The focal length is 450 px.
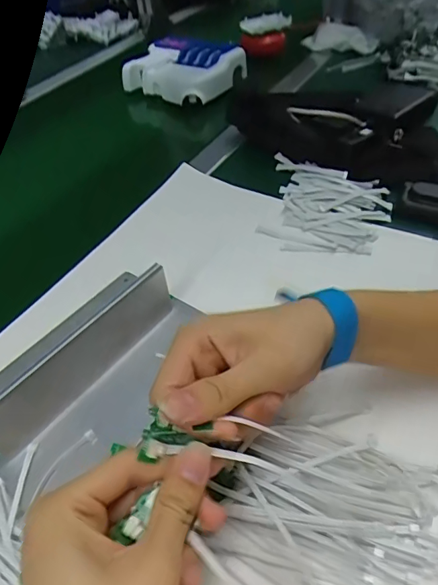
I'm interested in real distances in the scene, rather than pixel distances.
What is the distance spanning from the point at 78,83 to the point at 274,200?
0.51 m

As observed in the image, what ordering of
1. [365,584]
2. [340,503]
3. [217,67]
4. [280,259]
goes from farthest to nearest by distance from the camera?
[217,67], [280,259], [340,503], [365,584]

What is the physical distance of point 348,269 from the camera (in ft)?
1.55

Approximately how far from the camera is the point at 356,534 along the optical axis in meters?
0.27

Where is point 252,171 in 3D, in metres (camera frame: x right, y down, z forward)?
(0.041, -0.149, 0.549)

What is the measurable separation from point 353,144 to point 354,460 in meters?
0.38

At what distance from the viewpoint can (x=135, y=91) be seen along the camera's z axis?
79.0cm

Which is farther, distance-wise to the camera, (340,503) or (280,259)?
(280,259)

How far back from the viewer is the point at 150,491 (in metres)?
0.23

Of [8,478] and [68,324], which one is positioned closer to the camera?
[8,478]

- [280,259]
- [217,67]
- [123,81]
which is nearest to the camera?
[280,259]

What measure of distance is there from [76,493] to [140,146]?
0.78 metres

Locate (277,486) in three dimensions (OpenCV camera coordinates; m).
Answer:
(0.037, 0.123, 0.284)

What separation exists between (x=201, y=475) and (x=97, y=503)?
0.165 ft

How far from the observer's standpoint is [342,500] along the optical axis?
282 mm

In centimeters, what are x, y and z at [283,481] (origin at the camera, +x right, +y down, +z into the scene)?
(4.1, 12.1, 28.6)

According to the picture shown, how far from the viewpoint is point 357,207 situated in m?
0.50

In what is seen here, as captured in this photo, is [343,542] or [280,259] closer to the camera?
[343,542]

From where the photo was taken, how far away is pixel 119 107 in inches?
32.48

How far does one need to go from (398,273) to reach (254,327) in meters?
0.27

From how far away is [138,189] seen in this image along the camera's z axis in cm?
95.8

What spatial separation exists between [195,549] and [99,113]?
812 millimetres

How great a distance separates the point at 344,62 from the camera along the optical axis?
0.88 m
